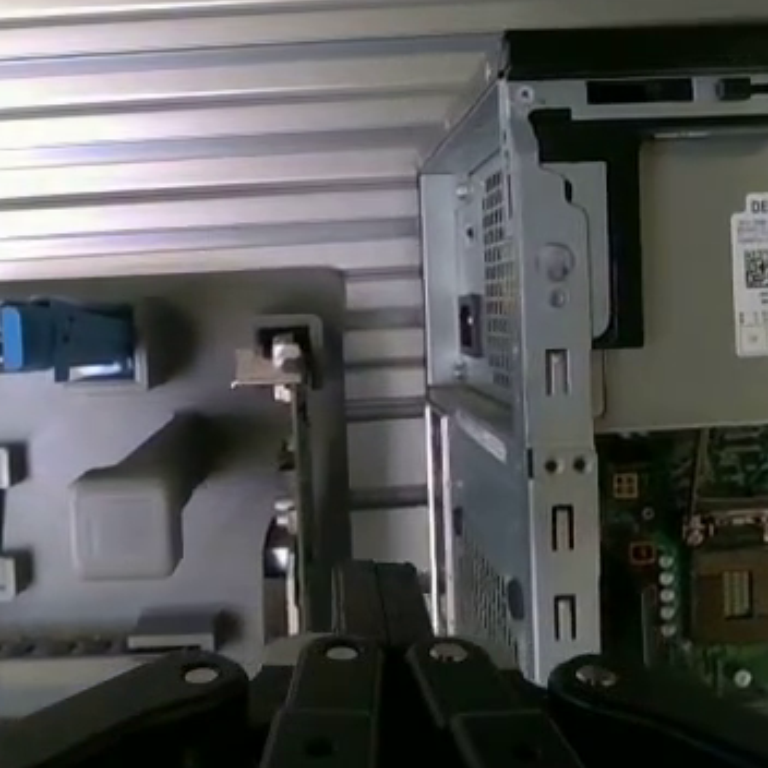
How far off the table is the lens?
Approximately 0.378 metres.
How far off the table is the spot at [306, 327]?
Approximately 0.040 metres.
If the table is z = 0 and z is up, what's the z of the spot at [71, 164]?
Approximately 0.000 metres.
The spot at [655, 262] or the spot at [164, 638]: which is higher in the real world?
The spot at [655, 262].
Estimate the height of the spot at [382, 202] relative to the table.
Approximately 0.000 metres.
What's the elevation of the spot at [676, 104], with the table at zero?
Approximately 0.164 metres.
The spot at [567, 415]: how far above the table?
Approximately 0.169 metres.
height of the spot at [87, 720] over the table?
Approximately 0.284 metres.
